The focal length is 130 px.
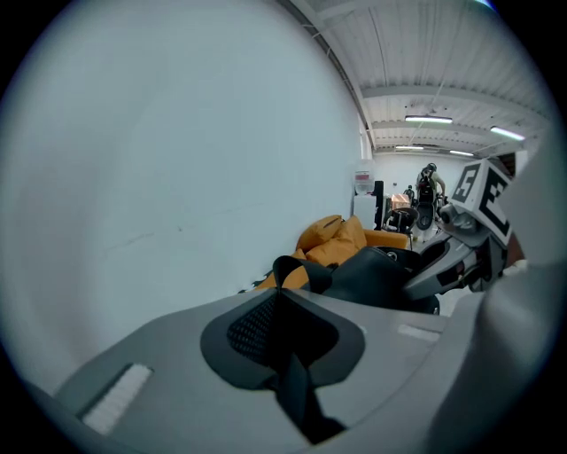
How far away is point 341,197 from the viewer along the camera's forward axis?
1.341m

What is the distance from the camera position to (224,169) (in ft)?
1.279

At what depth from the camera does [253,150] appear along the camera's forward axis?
46.5 cm

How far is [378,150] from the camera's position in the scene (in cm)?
501.9

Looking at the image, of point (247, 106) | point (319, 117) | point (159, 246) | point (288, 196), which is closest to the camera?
point (159, 246)

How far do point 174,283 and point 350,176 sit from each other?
6.470ft

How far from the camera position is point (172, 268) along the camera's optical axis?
293 mm

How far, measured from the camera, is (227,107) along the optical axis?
0.349 m

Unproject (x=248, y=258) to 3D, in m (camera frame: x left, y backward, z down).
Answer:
(0.131, -0.496, 0.126)

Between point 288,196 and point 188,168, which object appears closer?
point 188,168

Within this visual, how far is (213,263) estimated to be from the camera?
1.271ft

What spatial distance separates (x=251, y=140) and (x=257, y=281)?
55.7 cm

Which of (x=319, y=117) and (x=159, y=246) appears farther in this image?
(x=319, y=117)

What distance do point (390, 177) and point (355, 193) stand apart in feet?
17.368

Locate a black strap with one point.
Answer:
[298, 376]

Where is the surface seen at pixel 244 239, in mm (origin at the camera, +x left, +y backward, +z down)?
(140, -475, 52)

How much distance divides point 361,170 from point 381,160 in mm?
5411

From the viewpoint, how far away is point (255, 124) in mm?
451
